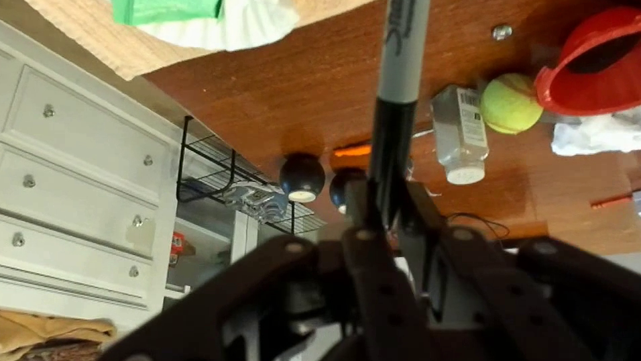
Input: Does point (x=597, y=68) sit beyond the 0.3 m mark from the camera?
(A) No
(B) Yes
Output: (B)
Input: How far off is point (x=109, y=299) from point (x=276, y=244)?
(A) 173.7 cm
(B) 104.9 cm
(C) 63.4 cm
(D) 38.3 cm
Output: (A)
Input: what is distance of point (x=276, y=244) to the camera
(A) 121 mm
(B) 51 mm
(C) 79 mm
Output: (A)
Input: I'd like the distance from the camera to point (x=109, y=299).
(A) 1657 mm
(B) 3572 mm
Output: (A)
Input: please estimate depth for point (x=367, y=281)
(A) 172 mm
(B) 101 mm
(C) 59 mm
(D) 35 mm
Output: (B)
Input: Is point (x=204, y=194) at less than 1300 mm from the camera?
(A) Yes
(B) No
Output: (B)
